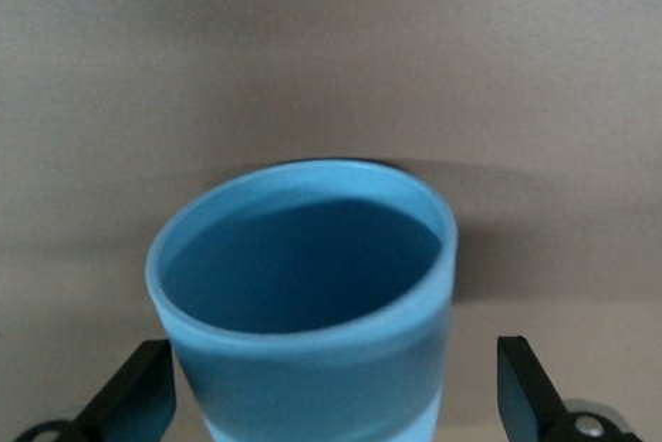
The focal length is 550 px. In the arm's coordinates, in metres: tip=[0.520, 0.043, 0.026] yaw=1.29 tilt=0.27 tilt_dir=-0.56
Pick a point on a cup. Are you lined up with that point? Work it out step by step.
Cup: pixel (301, 282)
Going straight down, the gripper lands at: (336, 348)
Gap right in the picture ~ -0.015 m
Gap up in the picture ~ 0.005 m
Picture right, in the arm's axes = (cos(yaw), sin(yaw)) = (cos(1.29), sin(1.29)) = (0.277, 0.961)
Picture up, in the arm's axes = (-sin(yaw), cos(yaw)) = (-0.961, 0.277)
Move = gap right * picture right + gap up * picture up = -0.015 * (0.277, 0.961) + 0.005 * (-0.961, 0.277) = (-0.009, -0.013) m
Goal = tip + move = (0.520, 0.043) + (-0.009, -0.013) = (0.511, 0.030) m
Length of the move = sqrt((-0.009)**2 + (-0.013)**2) = 0.016 m
Lined up (within 0.02 m)? 0.016 < 0.02, so yes
